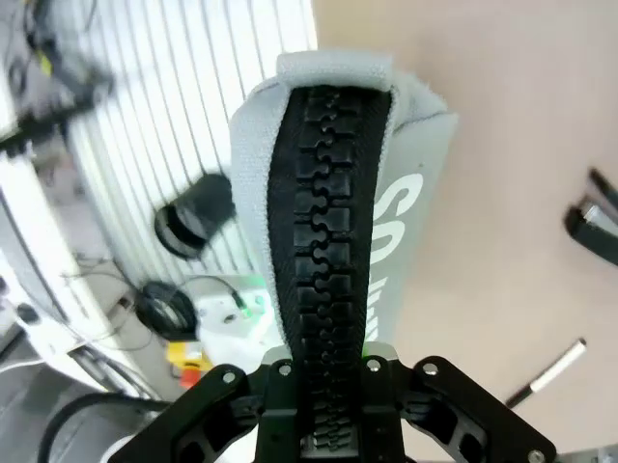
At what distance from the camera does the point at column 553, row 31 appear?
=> From the lens, the point at column 553, row 31 is about 16.3 cm away.
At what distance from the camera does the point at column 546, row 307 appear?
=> From the lens, the point at column 546, row 307 is about 27.9 cm away.
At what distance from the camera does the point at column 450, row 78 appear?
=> From the lens, the point at column 450, row 78 is about 20.8 cm away.
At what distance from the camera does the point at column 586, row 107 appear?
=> From the lens, the point at column 586, row 107 is about 18.2 cm away.
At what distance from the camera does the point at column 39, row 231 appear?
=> From the lens, the point at column 39, row 231 is about 50.9 cm away.
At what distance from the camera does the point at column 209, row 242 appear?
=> From the lens, the point at column 209, row 242 is about 43.9 cm away.
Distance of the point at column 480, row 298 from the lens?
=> The point at column 480, row 298 sits 29.4 cm from the camera.
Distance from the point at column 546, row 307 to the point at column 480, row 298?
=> The direct distance between the point at column 480, row 298 and the point at column 546, row 307 works out to 7.2 cm.
